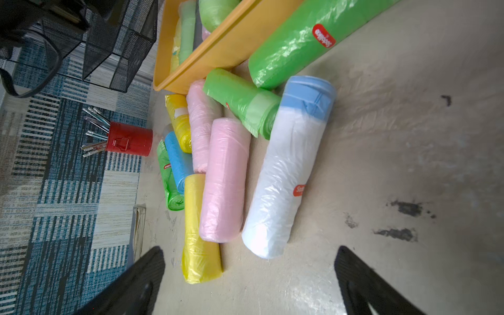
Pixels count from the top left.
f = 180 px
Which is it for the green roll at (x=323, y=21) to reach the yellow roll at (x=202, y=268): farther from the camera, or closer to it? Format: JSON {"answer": "farther"}
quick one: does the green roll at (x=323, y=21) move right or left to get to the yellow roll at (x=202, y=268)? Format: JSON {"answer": "left"}
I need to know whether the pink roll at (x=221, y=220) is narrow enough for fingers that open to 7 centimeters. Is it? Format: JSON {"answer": true}
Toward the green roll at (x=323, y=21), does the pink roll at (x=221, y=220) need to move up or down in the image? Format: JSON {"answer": "up"}
